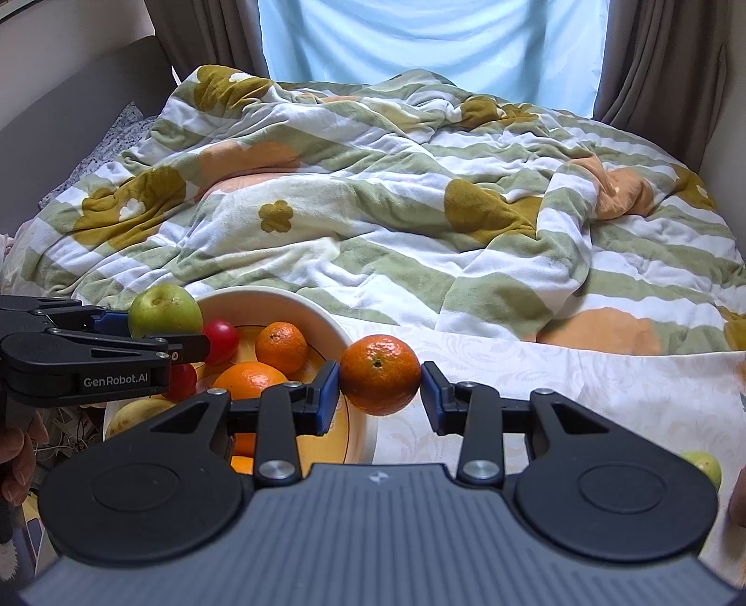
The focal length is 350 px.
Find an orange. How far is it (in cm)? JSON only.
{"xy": [379, 369], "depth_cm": 12.2}
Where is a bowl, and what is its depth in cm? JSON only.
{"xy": [250, 308], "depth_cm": 23.8}
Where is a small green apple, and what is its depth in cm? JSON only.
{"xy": [164, 308], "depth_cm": 18.5}
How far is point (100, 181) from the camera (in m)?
0.641
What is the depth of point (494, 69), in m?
1.021
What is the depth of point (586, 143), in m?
0.730
